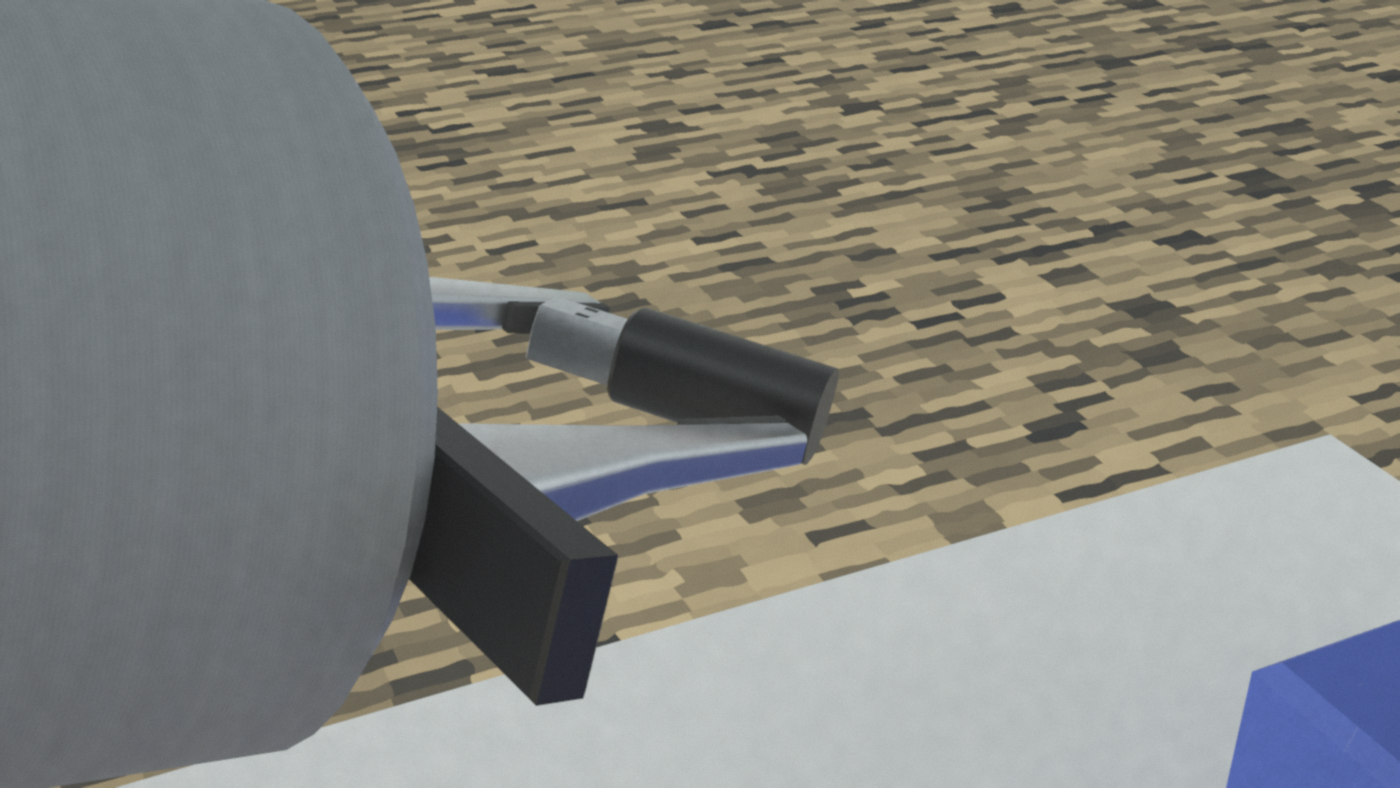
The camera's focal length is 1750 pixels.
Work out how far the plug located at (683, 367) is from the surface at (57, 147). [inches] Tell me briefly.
3.7 inches
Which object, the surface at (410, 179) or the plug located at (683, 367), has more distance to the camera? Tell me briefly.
Looks like the surface at (410, 179).
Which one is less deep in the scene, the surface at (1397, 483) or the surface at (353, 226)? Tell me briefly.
The surface at (353, 226), I think.
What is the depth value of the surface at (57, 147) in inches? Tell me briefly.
5.5 inches, roughly.
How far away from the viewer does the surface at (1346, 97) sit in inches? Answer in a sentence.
I'd say 136.3 inches.
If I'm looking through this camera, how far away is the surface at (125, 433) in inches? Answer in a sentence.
It's about 5.5 inches away.
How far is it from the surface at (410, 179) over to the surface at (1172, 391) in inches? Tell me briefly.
Just about 53.9 inches.
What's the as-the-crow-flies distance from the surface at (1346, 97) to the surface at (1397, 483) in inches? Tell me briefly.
Around 118.6 inches.
